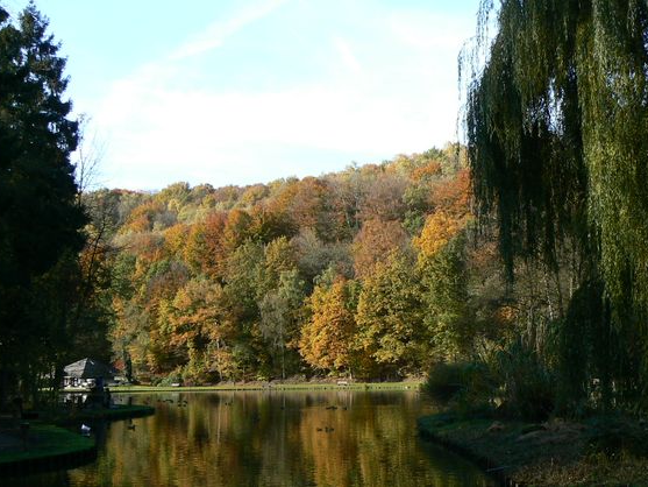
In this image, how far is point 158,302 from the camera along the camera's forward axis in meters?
68.7

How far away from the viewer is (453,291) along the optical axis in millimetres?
51546

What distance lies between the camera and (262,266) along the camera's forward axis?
70.2 metres

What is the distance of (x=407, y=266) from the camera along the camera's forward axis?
58.4 m

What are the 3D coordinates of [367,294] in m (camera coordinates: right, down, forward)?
(3.28, 3.85, 58.48)

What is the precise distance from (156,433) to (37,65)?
1537 centimetres

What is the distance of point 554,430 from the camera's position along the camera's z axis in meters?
15.5

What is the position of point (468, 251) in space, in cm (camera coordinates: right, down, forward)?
(937, 49, 4971)

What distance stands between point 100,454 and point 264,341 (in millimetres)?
45211

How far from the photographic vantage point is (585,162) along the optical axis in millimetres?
10215

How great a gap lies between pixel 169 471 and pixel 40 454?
2.86m

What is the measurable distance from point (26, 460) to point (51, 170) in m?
12.5

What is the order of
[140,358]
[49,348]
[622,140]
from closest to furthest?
[622,140], [49,348], [140,358]

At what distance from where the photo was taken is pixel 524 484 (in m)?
11.8

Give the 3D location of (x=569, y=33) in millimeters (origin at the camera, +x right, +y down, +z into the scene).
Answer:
(3567, -3051, 11066)

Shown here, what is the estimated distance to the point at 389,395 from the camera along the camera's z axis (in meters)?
44.5

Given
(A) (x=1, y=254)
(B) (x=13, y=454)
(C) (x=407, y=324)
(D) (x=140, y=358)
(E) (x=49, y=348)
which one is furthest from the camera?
(D) (x=140, y=358)

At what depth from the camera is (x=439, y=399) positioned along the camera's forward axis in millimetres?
26755

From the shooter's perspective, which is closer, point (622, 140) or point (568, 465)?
point (622, 140)

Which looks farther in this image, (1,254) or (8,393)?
(8,393)

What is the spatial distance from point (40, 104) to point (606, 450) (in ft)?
81.5

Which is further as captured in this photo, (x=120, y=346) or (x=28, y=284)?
(x=120, y=346)

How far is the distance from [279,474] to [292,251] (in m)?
57.4
